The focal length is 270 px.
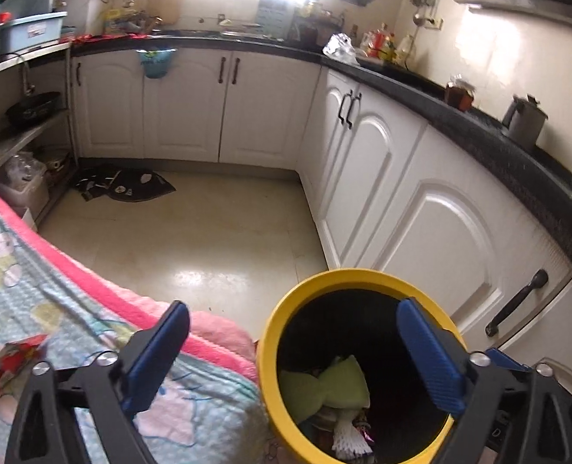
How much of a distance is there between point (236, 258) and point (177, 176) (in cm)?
63.5

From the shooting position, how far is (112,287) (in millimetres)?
210

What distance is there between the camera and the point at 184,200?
1.214 metres

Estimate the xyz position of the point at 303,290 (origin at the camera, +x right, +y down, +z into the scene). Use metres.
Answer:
(0.021, 0.068, 0.307)

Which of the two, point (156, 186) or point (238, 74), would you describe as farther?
point (156, 186)

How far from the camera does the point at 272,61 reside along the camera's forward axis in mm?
1024

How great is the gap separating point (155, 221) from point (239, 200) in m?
0.423

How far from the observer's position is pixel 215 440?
13.1 cm

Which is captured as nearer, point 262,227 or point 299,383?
point 299,383

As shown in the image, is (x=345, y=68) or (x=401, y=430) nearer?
(x=401, y=430)

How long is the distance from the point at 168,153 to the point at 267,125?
1.751ft

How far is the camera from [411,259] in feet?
1.617

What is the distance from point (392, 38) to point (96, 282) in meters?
1.659

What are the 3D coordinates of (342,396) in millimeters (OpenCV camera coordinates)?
(83, 245, 337)

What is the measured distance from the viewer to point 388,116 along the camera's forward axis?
589 mm

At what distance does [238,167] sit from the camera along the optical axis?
1378mm

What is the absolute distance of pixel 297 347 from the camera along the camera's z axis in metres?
0.370
